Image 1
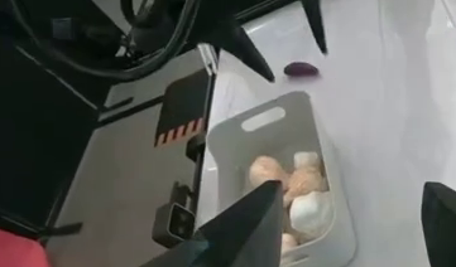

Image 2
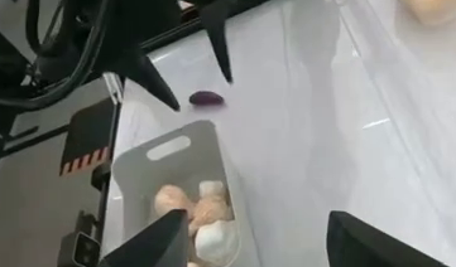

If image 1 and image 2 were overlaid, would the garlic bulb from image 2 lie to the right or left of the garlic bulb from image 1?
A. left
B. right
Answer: A
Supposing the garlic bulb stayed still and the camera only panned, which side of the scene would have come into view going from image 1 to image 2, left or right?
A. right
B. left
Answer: A
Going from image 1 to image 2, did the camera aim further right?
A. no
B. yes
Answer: B
